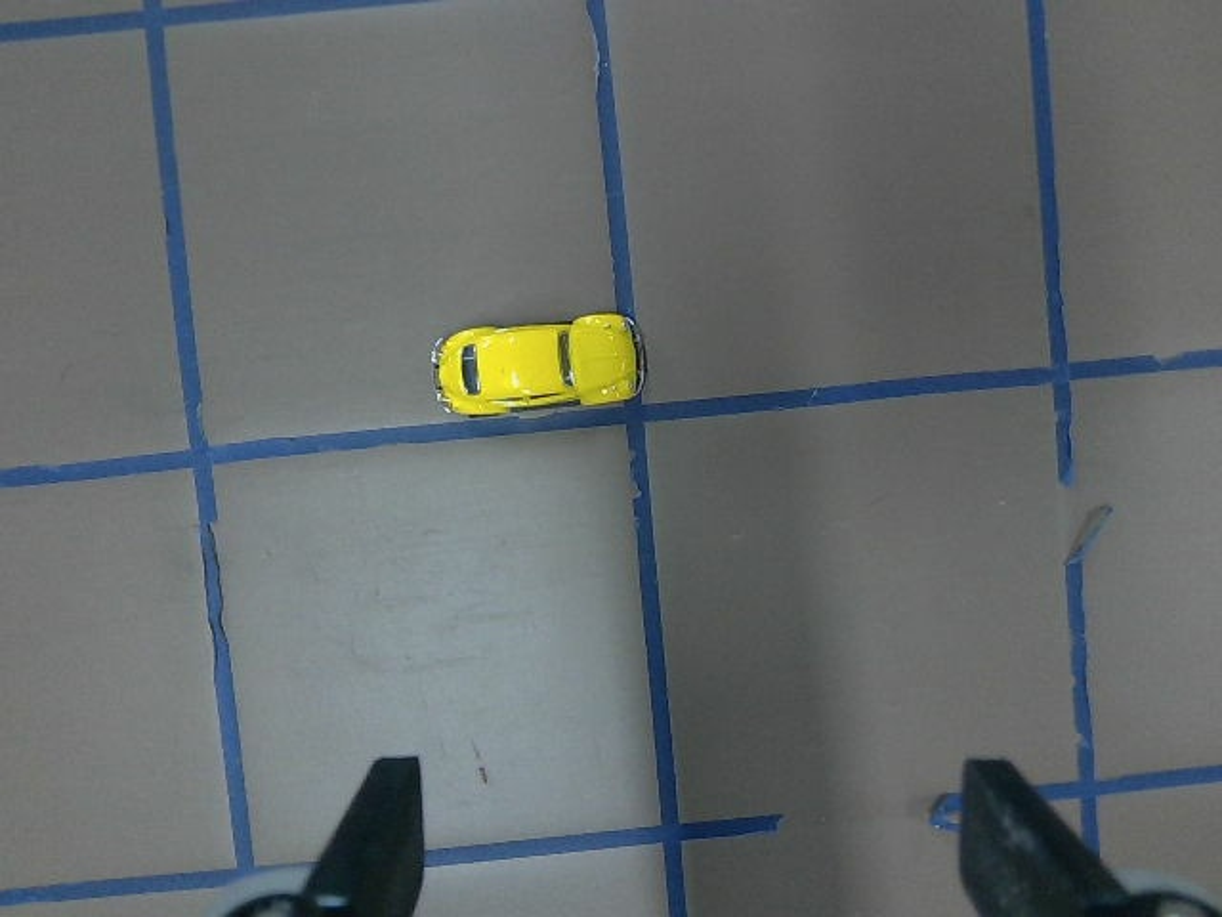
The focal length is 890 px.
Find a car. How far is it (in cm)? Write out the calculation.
Pixel: (583, 362)
Opposite edges: (433, 374), (644, 355)
Apparent size = sqrt((644 - 433)^2 + (374 - 355)^2) = 212 px
Actual size: about 11.3 cm
Distance from the camera = focal length * actual size / apparent size = 890 * 11.3 / 212 = 47.4 cm
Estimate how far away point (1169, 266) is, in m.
0.499
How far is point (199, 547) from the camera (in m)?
0.493
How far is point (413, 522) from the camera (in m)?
0.496
